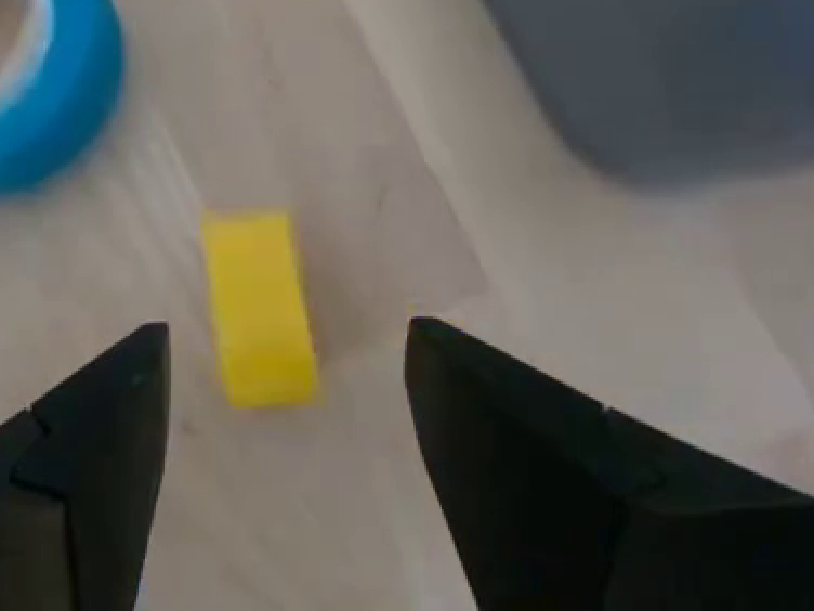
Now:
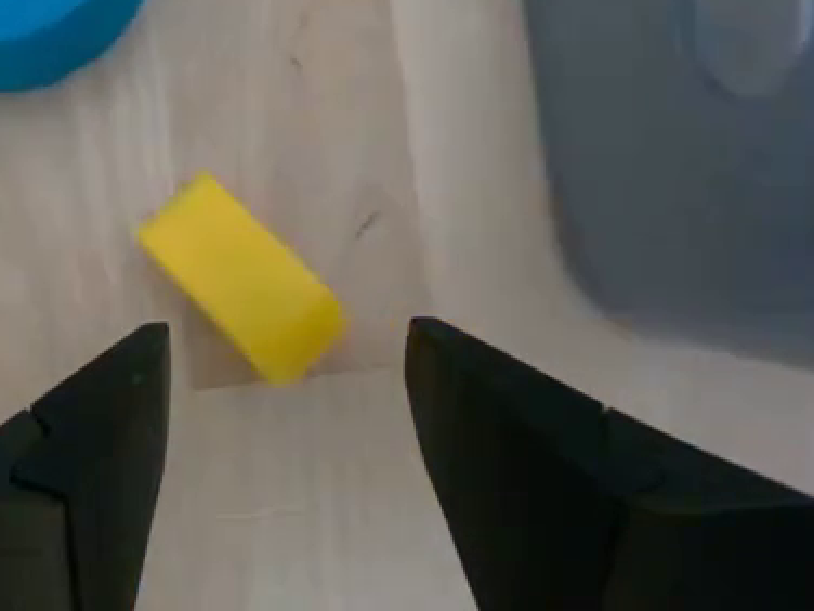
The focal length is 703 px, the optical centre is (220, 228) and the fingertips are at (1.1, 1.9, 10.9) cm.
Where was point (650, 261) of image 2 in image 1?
[651, 121]
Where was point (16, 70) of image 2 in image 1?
[36, 162]
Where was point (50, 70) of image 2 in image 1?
[65, 152]
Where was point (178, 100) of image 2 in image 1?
[185, 145]
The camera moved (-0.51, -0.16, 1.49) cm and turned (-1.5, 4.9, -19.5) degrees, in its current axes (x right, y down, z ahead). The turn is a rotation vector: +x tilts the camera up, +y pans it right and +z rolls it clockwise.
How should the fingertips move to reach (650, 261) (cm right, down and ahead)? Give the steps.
Same point in image 1: (651, 121)
Lens distortion: small
Without the rotation = (651, 121) rotated by (1.5, -4.9, 19.5) degrees = (587, 242)
Shift in x = 587 - 650 = -63 px
Pixels from centre = 587 - 220 = 367 px
Depth = (focal length * move right - pixels from centre * move ahead) / shift = (703 * (-0.51) - 367 * 1.49) / (-63) = (-358.53 - 546.83) / (-63) = -905.36 / (-63) = 14.4 cm
Right of the camera = (x - centre x) * depth / focal length = (650 - 220) * 14.4 / 703 = 8.8 cm
Down from the camera = (y - centre y) * depth / focal length = (261 - 228) * 14.4 / 703 = 0.7 cm
Offset = (right, down, depth) - fingertips = (8.8, 0.7, 14.4) - (1.1, 1.9, 10.9) = (7.7, -1.2, 3.5) cm
Between the fingers? no
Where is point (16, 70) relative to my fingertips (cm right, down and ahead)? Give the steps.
Same point in image 1: (36, 162)
Lens distortion: small
Without the rotation = (36, 162) rotated by (1.5, -4.9, 19.5) degrees = (8, 72)
Shift in x = 8 - 16 = -8 px, too small to triangulate
Estimated depth ~ 12.8 cm
Right of the camera = (x - centre x) * depth / focal length = (16 - 220) * 12.8 / 703 = -3.7 cm
Down from the camera = (y - centre y) * depth / focal length = (70 - 228) * 12.8 / 703 = -2.9 cm
Offset = (right, down, depth) - fingertips = (-3.7, -2.9, 12.8) - (1.1, 1.9, 10.9) = (-4.8, -4.8, 1.9) cm
Between the fingers? no
